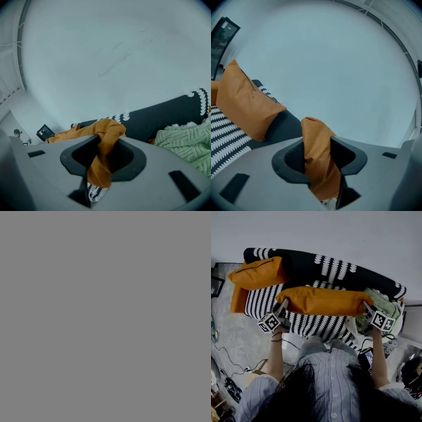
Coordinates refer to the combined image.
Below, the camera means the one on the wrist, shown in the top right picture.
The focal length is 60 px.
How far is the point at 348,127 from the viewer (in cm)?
48.6

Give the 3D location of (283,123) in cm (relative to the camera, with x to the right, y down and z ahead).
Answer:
(-24.2, 13.2, 42.3)

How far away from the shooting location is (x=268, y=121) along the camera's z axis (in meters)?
0.321

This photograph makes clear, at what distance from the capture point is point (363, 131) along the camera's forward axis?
48.4 cm

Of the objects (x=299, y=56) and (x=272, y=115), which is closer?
(x=272, y=115)

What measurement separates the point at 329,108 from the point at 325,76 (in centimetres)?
24.7

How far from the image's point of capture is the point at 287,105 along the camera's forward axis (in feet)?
1.624

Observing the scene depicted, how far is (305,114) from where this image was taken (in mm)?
494

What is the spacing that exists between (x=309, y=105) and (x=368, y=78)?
568mm

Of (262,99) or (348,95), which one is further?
(348,95)

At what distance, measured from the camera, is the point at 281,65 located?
463 mm

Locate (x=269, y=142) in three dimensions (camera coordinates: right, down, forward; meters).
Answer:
(-0.392, 0.305, 0.407)

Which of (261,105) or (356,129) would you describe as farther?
(356,129)

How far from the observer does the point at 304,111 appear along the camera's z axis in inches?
19.40

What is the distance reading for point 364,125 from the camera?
47.7 centimetres

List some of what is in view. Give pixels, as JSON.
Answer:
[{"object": "long orange pillow", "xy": [316, 140]}]

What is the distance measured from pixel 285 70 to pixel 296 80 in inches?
5.69

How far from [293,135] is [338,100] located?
433 millimetres
